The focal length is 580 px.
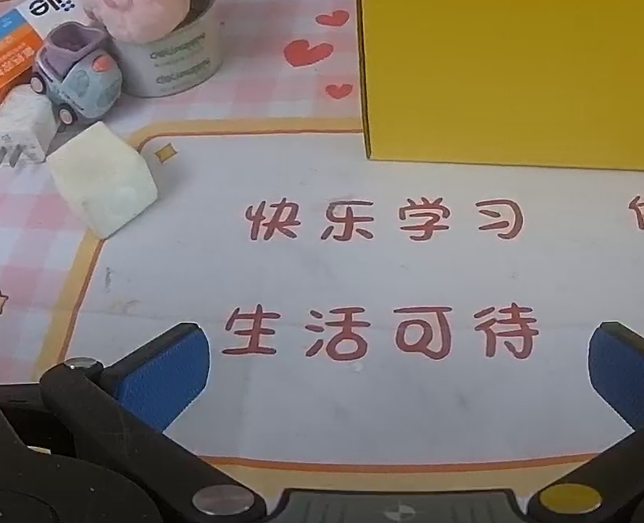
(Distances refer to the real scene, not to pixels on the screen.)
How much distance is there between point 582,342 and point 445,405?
6.7cm

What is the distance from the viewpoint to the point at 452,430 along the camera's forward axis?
8.70 inches

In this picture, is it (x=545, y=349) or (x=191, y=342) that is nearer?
(x=191, y=342)

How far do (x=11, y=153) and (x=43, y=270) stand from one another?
96 mm

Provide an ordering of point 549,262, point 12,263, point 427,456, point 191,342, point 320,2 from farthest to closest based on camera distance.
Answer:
point 320,2
point 12,263
point 549,262
point 427,456
point 191,342

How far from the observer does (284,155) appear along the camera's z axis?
323 mm

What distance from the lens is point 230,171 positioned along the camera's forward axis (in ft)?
1.044

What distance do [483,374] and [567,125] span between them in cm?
13.3

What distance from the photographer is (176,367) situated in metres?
0.118

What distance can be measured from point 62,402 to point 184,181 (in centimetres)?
24.7

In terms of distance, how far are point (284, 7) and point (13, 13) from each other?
208 mm

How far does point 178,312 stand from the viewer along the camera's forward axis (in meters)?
0.266

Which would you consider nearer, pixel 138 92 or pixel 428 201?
pixel 428 201

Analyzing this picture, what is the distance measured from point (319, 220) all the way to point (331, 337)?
0.218 ft

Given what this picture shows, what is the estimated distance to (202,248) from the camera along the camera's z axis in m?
0.288

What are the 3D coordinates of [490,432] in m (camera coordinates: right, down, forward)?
(0.064, 0.068, 0.219)

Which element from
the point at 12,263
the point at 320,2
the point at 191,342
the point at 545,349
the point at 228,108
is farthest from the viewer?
the point at 320,2

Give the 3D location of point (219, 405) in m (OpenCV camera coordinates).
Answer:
(-0.043, 0.059, 0.237)

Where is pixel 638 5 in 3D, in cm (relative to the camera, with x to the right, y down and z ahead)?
(13.4, -10.8, 21.0)

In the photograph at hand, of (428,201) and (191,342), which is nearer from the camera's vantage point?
(191,342)

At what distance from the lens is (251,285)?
0.272 metres

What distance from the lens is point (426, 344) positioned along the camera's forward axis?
0.805 feet

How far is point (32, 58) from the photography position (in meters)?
0.353
